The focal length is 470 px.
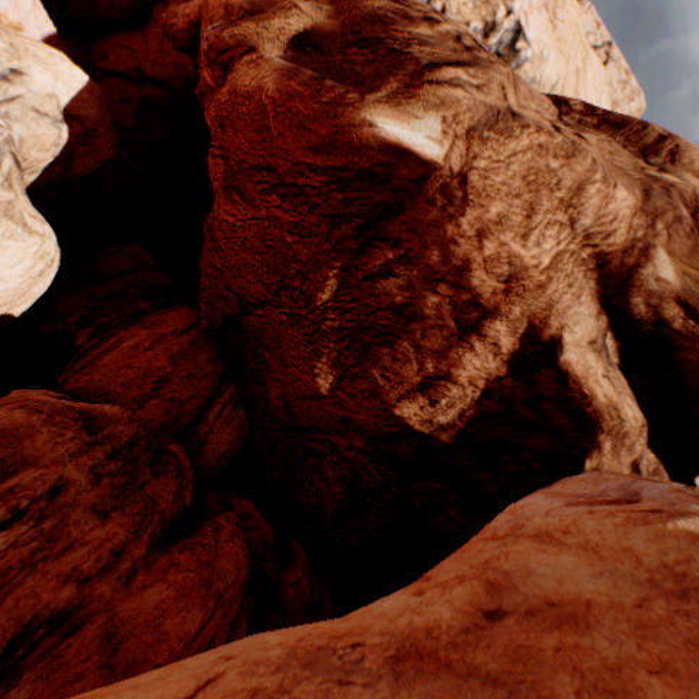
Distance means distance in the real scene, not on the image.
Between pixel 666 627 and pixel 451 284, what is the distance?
6.58 meters

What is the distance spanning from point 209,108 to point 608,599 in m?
12.8

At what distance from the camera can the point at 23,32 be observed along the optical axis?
13.5 m

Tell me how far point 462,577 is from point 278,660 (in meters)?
2.30

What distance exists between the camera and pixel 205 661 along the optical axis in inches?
160

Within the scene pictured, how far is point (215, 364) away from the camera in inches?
624

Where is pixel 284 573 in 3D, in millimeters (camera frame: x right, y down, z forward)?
(-1456, 4903, 10483)

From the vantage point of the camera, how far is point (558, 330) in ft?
33.0

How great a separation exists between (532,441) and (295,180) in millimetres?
8132

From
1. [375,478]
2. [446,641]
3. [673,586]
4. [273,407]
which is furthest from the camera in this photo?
[273,407]

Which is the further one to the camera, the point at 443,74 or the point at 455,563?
the point at 443,74

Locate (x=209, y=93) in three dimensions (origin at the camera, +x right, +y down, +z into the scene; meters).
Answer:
(-3.96, -7.28, 12.72)

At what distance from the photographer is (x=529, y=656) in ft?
14.5

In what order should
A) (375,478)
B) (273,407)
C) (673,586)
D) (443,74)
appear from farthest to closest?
1. (273,407)
2. (375,478)
3. (443,74)
4. (673,586)

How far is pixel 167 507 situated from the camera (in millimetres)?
8450

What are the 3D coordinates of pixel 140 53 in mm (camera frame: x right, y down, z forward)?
(-11160, -15838, 23671)

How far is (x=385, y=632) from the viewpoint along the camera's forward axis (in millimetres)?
4480

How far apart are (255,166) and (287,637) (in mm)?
9854

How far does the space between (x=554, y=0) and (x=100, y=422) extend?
47.8 meters

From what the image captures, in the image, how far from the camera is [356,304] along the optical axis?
10.5 meters

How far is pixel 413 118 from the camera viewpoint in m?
9.43

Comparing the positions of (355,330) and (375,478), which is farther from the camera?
(375,478)

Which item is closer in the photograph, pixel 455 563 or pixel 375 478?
pixel 455 563
